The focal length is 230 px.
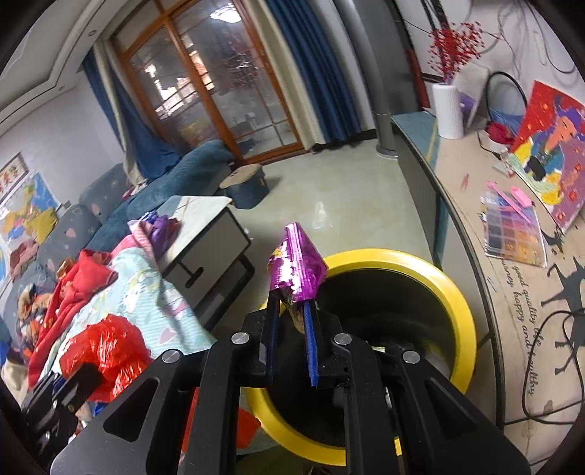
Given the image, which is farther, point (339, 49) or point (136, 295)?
point (339, 49)

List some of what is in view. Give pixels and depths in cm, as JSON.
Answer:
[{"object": "purple snack wrapper", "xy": [297, 270], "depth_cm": 11.1}, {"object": "yellow bin", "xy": [453, 292], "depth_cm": 19.8}]

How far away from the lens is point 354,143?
1.829 metres

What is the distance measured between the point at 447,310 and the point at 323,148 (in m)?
2.010

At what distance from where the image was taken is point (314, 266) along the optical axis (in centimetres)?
11.5

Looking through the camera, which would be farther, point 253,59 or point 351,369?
point 253,59

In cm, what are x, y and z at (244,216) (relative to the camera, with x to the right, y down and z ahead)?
(-33.3, -16.4, 158.4)

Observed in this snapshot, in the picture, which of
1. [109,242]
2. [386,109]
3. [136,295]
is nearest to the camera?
[136,295]

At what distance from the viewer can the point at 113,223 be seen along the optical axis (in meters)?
1.770

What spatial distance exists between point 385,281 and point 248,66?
2307 millimetres

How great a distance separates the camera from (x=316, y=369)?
0.066 metres

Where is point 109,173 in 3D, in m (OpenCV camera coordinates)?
(-2.477, -0.912, 2.217)

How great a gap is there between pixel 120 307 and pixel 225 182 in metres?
1.408

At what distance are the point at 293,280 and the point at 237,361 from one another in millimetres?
50

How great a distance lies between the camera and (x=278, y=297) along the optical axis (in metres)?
0.112

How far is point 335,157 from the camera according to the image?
175.8 centimetres

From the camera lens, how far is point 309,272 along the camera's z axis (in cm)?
11.2

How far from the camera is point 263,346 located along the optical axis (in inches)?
3.02
